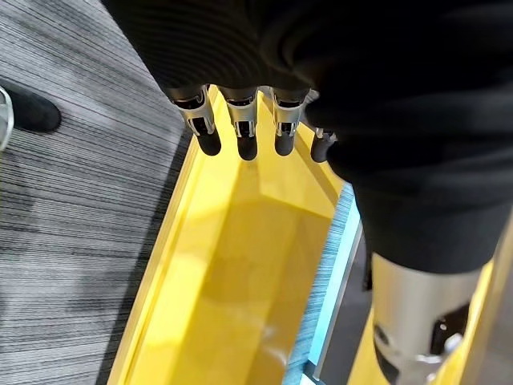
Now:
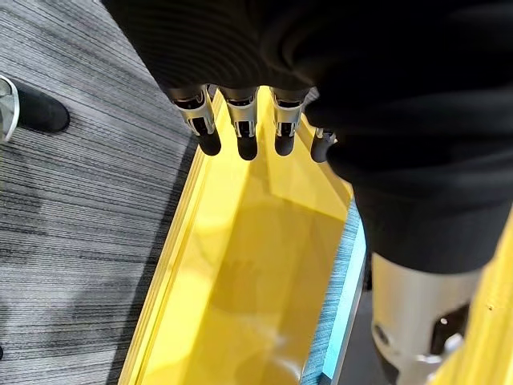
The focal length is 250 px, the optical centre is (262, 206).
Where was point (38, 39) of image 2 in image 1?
[29, 39]
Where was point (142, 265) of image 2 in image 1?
[133, 260]
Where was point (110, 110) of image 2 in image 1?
[101, 109]
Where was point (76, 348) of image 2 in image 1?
[69, 340]
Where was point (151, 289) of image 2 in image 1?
[143, 282]
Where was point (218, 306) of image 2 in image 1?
[208, 299]
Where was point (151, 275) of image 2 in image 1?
[142, 270]
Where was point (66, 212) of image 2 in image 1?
[58, 210]
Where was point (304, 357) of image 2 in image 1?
[290, 345]
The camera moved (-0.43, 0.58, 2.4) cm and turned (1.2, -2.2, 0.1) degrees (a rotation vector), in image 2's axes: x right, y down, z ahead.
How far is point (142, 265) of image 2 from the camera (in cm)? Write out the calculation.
Same point in image 1: (133, 260)
Lens distortion: small
Without the rotation = (133, 260) rotated by (-1.2, 2.2, -0.1) degrees = (144, 265)
Shift in x = 144 - 142 = 2 px, too small to triangulate
Estimated depth: about 53.5 cm
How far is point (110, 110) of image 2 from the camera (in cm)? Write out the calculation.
Same point in image 1: (101, 109)
Lens distortion: small
Without the rotation = (101, 109) rotated by (-1.2, 2.2, -0.1) degrees = (115, 117)
Shift in y = 117 - 110 = 7 px, too small to triangulate
Estimated depth: about 47.6 cm
